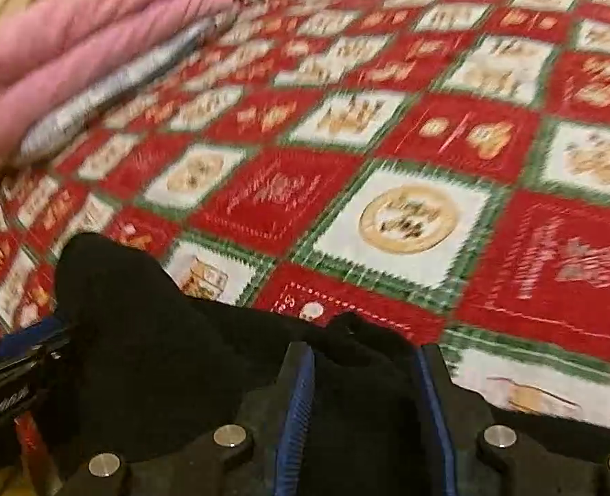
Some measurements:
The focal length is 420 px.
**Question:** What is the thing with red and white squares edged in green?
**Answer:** A patchwork-patterned fabric cover

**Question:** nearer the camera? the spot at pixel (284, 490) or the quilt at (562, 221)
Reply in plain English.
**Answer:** The spot at pixel (284, 490) is closer to the camera.

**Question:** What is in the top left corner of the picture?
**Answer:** It is a soft pink folded fabric, like a blanket.

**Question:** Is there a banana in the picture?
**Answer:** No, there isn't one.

